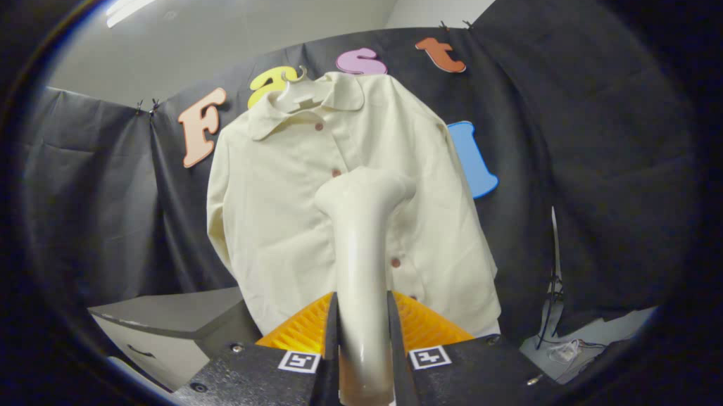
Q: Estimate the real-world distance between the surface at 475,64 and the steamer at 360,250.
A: I'd say 43.8 in.
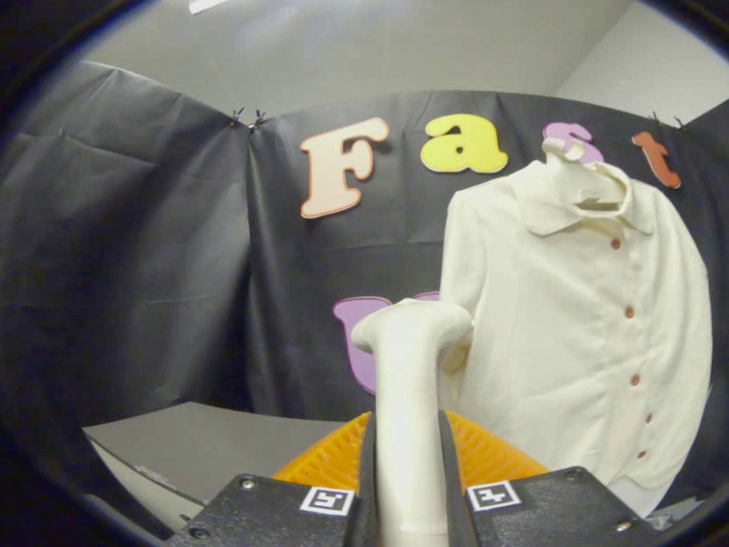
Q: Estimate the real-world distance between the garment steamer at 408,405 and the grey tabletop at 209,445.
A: I'd say 15.6 in.
